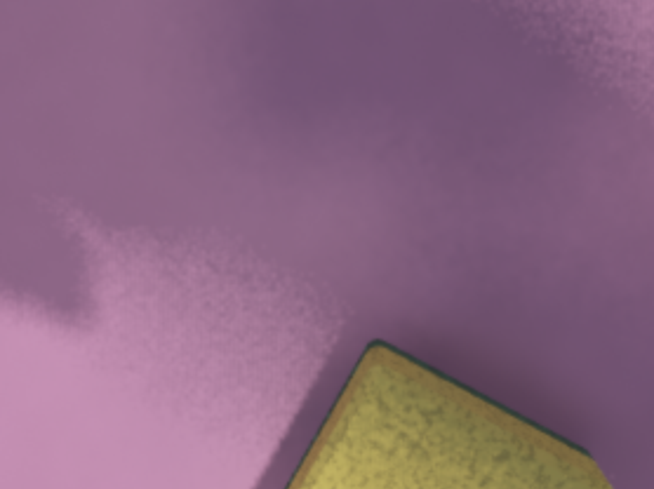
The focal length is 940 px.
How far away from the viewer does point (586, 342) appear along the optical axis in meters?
0.215

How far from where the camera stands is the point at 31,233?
0.215 meters

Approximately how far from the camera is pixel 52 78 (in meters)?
0.210

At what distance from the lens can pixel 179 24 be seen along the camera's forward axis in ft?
0.681

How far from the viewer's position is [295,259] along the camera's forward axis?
214mm

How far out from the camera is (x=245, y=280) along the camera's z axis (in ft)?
0.706
